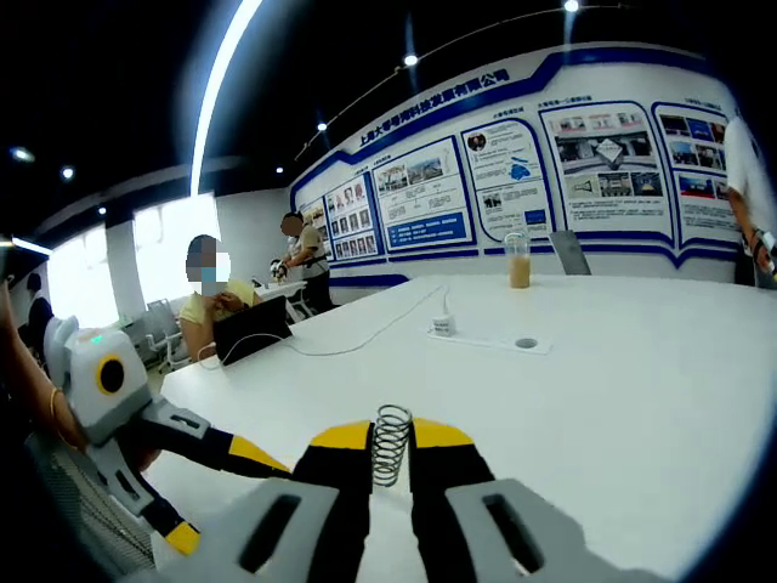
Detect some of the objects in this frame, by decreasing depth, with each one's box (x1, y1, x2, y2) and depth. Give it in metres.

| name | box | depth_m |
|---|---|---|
| office chair | [287, 289, 313, 319] | 2.338 |
| gray laptop | [549, 231, 591, 276] | 0.953 |
| white power adapter | [431, 290, 456, 338] | 0.495 |

